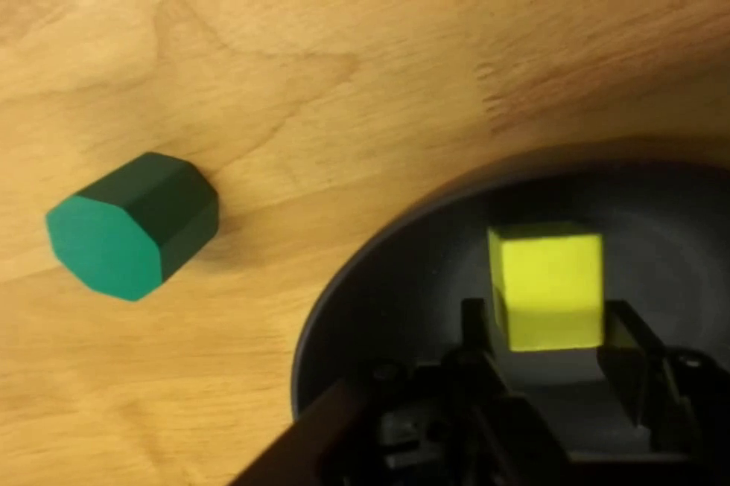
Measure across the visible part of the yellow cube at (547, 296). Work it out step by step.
Physical size ≈ 3.8 cm
Endpoints: (544, 223), (550, 350)
Apparent size = √((550 - 544)² + (350 - 223)²) = 127 px
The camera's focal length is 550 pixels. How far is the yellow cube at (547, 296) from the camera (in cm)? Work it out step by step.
Distance from the camera = focal length × physical size / apparent size = 550 × 3.8 / 127 = 16.5 cm
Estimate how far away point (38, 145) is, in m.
0.20
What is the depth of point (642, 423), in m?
0.14
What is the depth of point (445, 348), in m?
0.22
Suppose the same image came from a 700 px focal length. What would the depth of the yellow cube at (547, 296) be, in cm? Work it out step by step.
Distance from the camera = focal length × physical size / apparent size = 700 × 3.8 / 127 = 20.9 cm
